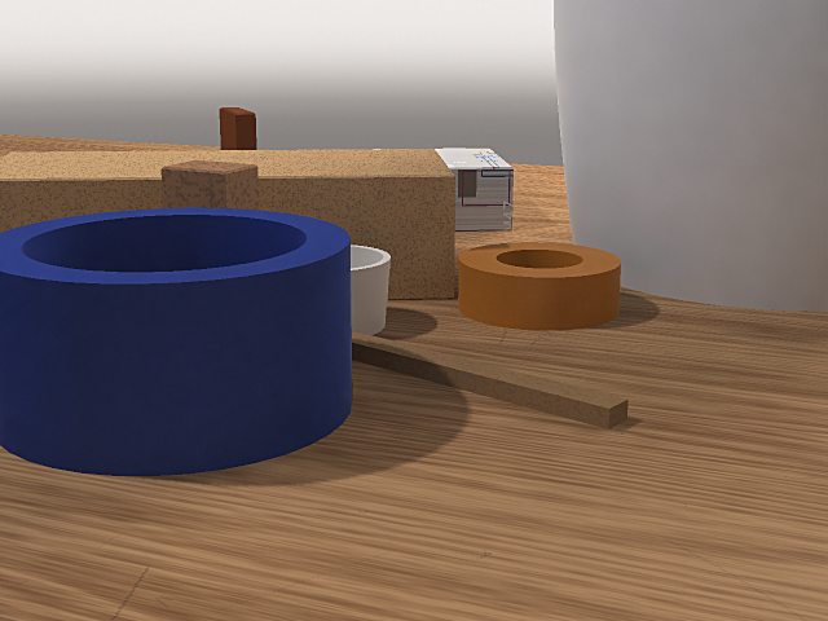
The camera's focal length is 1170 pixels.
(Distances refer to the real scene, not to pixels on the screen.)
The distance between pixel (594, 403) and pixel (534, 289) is 0.092 m.
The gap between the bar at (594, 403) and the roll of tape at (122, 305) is 0.014 m.
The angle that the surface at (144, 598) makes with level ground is 0 deg.
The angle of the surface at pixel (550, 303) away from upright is 0 deg.
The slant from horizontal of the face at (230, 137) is 90 deg.
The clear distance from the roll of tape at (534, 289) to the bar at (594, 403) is 0.052 m.
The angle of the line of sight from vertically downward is 75 deg.
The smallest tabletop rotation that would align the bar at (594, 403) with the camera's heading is 50 deg.
